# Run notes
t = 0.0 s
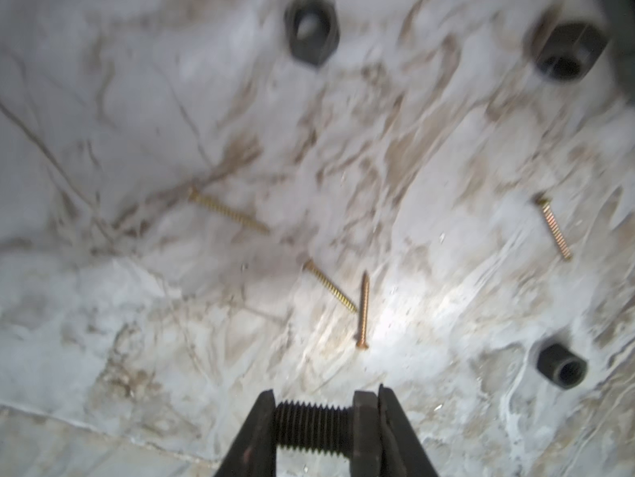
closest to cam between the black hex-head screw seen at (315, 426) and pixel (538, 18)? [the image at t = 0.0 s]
black hex-head screw seen at (315, 426)
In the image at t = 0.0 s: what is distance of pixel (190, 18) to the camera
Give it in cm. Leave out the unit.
11.9
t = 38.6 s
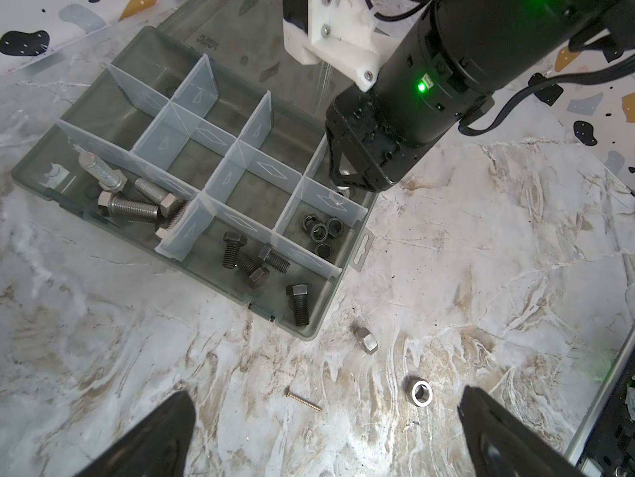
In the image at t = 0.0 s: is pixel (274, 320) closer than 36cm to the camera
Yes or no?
yes
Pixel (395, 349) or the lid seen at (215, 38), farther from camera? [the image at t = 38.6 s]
lid seen at (215, 38)
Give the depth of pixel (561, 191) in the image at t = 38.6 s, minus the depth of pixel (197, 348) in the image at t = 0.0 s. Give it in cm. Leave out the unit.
23.3
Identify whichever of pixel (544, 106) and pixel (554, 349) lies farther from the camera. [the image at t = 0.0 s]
pixel (554, 349)
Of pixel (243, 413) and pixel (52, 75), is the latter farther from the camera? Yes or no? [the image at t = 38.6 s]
yes
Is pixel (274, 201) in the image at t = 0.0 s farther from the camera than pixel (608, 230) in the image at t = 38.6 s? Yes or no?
no
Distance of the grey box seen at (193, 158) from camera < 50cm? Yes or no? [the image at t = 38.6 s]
yes
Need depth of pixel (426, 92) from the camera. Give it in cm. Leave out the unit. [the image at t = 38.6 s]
15.2
